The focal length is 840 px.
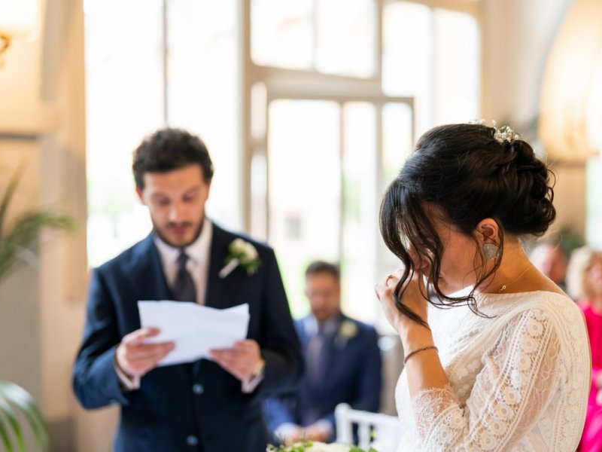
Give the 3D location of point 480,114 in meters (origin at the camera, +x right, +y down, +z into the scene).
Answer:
(1.59, -0.99, 7.43)

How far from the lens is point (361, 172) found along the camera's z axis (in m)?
6.26

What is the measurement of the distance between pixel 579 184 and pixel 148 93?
4992 mm

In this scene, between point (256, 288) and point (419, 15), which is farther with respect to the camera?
point (419, 15)

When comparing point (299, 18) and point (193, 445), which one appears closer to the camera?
point (193, 445)

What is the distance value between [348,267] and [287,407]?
1854mm

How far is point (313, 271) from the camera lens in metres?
4.82

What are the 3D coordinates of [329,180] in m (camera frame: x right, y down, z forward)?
(0.20, -0.33, 6.04)

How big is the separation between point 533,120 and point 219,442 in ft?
18.8

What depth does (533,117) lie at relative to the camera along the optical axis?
24.9 feet

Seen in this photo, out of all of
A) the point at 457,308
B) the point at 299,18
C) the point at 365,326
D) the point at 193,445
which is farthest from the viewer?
the point at 299,18

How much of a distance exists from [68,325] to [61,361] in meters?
0.19

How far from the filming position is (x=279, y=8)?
5.67 meters

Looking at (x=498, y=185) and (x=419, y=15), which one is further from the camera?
(x=419, y=15)

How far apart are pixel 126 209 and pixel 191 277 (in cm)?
244

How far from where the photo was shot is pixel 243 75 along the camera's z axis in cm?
543

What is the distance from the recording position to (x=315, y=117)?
5909 millimetres

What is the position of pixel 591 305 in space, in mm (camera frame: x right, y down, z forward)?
(1854, 506, 5330)

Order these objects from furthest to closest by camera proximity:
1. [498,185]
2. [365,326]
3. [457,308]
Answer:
[365,326]
[457,308]
[498,185]

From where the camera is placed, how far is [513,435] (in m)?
1.54

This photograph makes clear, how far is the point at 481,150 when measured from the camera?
1612mm

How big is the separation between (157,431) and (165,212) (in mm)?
632

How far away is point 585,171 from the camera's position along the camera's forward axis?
8.38 meters
